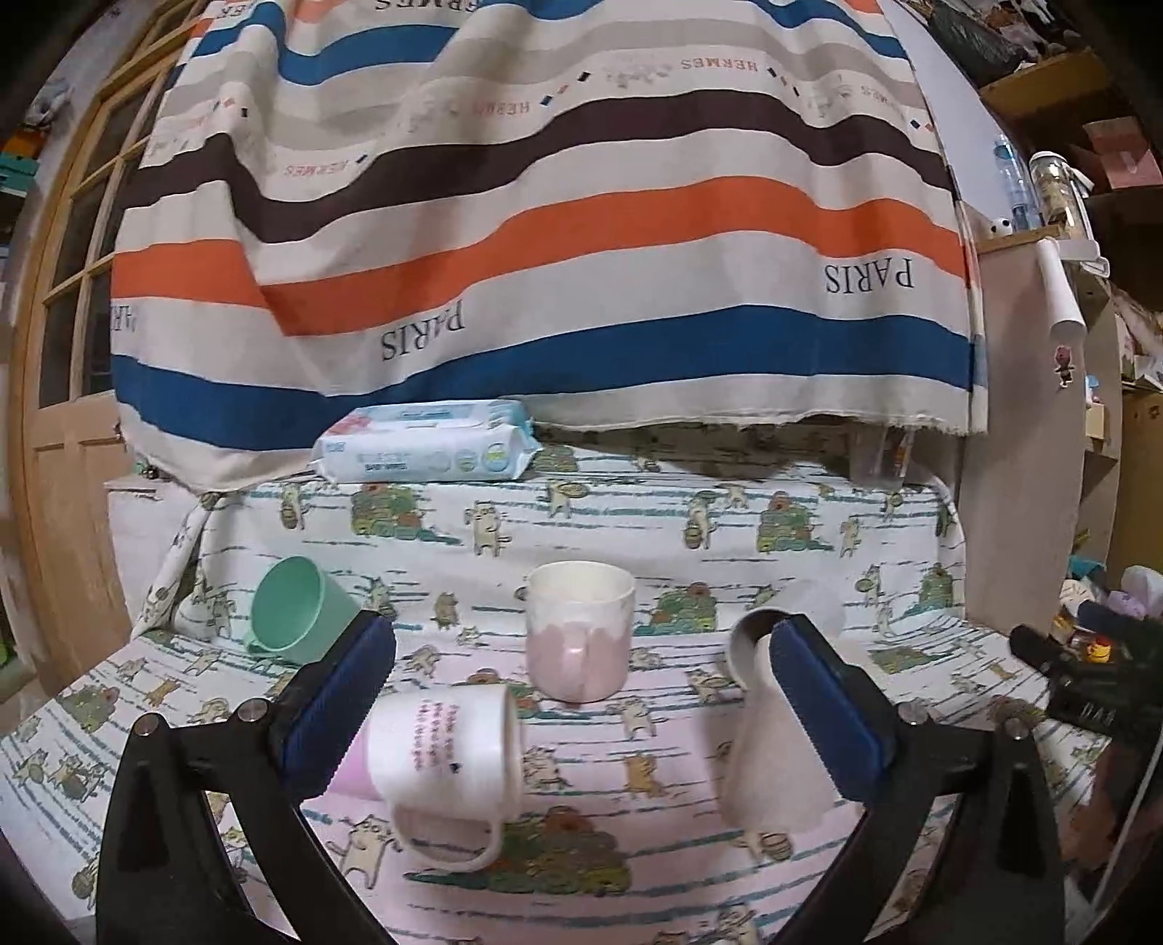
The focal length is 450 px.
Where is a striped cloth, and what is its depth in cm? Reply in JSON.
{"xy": [608, 214], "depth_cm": 39.0}
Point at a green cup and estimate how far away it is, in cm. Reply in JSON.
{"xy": [300, 611], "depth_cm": 34.6}
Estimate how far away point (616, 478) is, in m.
0.440
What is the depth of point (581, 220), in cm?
39.4
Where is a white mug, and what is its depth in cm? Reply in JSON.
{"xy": [579, 605], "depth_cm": 29.5}
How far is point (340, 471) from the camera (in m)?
0.375
